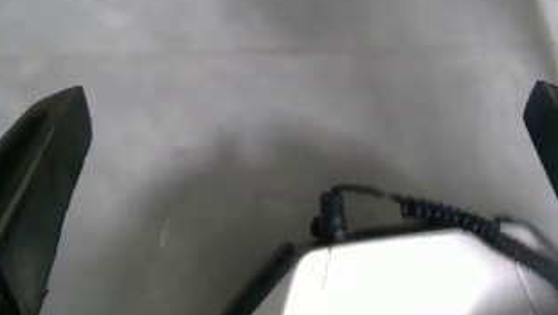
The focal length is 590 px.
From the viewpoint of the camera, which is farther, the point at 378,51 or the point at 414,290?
the point at 378,51

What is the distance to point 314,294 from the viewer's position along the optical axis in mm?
534

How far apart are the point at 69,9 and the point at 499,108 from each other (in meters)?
0.625

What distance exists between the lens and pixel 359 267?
1.794 feet

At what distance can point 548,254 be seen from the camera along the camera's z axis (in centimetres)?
59.6

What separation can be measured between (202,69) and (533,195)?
1.708ft

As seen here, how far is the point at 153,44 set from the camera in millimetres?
774

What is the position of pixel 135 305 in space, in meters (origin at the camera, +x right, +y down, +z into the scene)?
(-0.182, 0.188, 0.761)

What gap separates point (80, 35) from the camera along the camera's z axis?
2.475ft

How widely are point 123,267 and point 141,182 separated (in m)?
0.110

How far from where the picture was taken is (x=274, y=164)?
0.801 m

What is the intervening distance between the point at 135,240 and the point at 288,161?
8.91 inches

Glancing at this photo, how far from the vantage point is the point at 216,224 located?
30.79 inches

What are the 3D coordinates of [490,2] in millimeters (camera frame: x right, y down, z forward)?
(321, -235, 887)

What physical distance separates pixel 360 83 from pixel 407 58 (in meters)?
0.083

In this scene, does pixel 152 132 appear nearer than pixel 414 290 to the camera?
No

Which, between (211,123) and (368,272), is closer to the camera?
(368,272)

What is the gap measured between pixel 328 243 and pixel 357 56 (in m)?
0.369

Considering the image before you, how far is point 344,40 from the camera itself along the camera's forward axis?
832 mm

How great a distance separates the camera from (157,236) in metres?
0.769

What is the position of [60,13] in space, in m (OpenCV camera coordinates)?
(-0.282, -0.186, 0.749)
